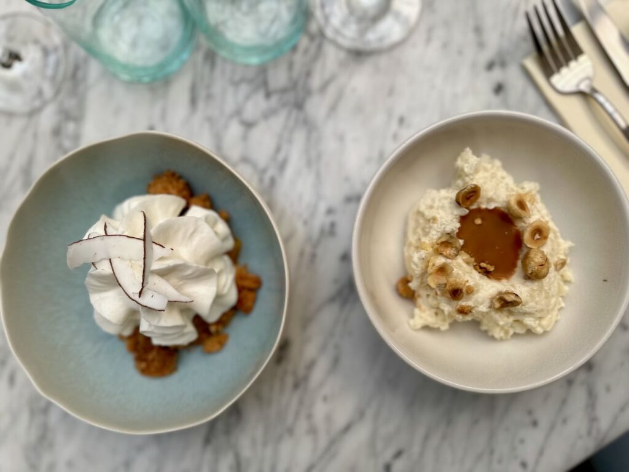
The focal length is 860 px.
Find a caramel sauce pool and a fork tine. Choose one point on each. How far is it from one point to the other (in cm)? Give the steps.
Caramel sauce pool: at (491, 239), depth ≈ 47.9 cm
Fork tine: at (540, 50), depth ≈ 50.3 cm
Offset in the image plane ≈ 11.6 cm
Depth offset = 50.3 - 47.9 = 2.4 cm
Total distance = sqrt(offset in the image plane^2 + depth offset^2) = sqrt(11.6^2 + 2.4^2) = 11.8 cm
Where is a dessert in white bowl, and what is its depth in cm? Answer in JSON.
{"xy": [484, 254], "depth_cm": 47.8}
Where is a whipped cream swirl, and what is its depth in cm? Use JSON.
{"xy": [175, 269], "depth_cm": 46.5}
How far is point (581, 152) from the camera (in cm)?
46.9
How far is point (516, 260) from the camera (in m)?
0.477
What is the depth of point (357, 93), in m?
0.518
